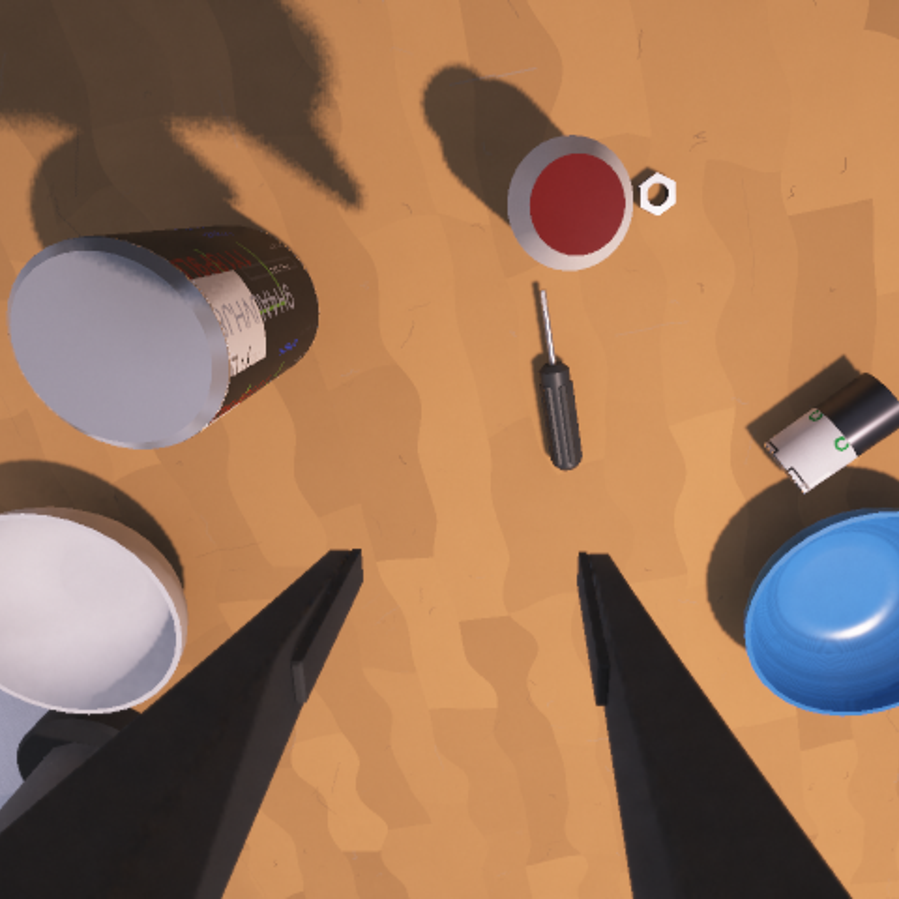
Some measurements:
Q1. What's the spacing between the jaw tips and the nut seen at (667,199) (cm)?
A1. The straight-line distance between the gripper tips and the nut seen at (667,199) is 22.4 centimeters.

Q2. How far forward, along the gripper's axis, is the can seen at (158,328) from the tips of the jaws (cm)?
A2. The forward offset of the can seen at (158,328) from the gripper's fingertips along the approach axis is 9.5 centimeters.

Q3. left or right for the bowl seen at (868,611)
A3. Relative to the end effector, the bowl seen at (868,611) falls on the right.

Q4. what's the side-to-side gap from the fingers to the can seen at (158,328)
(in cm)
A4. Centering the tool tip on the can seen at (158,328) calls for a sideways translation of 11.1 centimeters left.

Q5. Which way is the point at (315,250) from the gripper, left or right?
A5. To center on the point at (315,250), the arm must translate left.

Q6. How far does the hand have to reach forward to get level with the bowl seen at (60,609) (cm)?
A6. Along the gripper's pointing direction, the bowl seen at (60,609) lies ahead of the fingertips by 21.0 centimeters.

